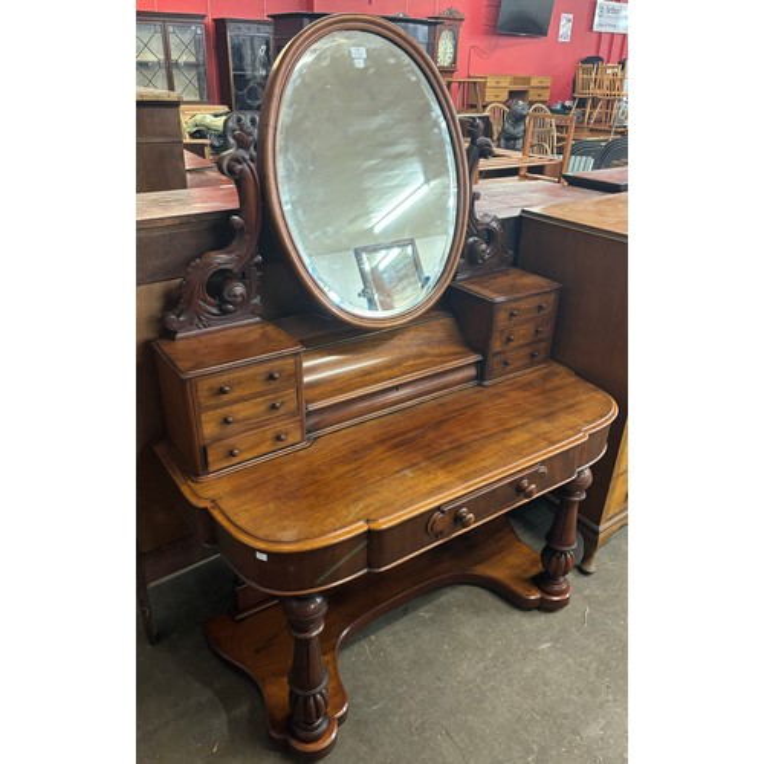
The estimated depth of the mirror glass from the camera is 2.1 meters.
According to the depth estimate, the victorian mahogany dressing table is 2.2 meters from the camera.
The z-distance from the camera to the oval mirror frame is 2.0 meters.
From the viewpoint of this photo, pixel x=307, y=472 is 2.0 meters away.
